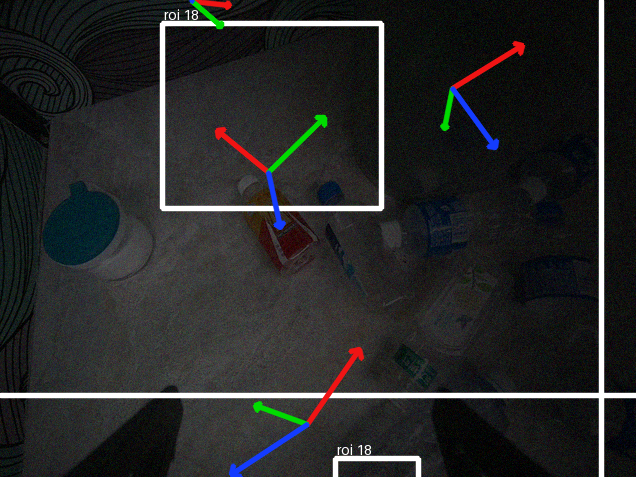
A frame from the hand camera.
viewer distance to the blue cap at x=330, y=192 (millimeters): 338
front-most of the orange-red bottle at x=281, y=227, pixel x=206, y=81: orange-red bottle at x=281, y=227
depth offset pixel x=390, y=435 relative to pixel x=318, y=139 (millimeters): -173
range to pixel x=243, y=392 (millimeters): 293
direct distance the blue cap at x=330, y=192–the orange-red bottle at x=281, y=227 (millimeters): 79
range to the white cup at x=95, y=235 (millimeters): 284
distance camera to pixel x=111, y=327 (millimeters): 325
